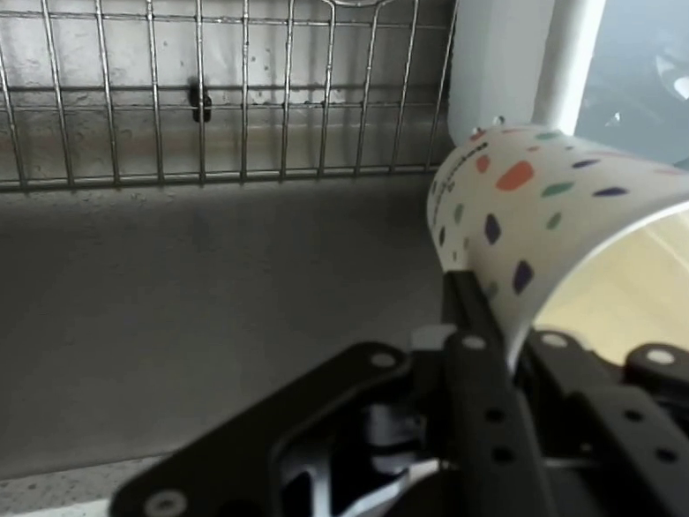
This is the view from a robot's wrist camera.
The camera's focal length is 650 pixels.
From where this photo was taken, how far away is the point at (644, 453)?
The point at (644, 453) lies at roughly 8.8 cm from the camera.

Of the point at (581, 486) and the point at (2, 457), which one is farther from the camera?
From the camera's viewpoint, the farther of the point at (2, 457) and the point at (581, 486) is the point at (2, 457).

Where along the depth axis is the cup located at (535, 194), counting from the camera?
The distance from the camera to the cup located at (535, 194) is 15.6 cm.

Depth reading at the point at (105, 498)?
The camera is separated from the point at (105, 498) by 25.2 cm.

what is the distance from camera to the point at (151, 128) minus the distance to the point at (287, 452)
With the point at (287, 452) set to zero depth, the point at (151, 128) sits at 32.3 cm.

If I drew a straight line from the cup located at (535, 194) to the point at (151, 128), how long would it be?
Taking depth into account, the cup located at (535, 194) and the point at (151, 128) are 32.2 cm apart.

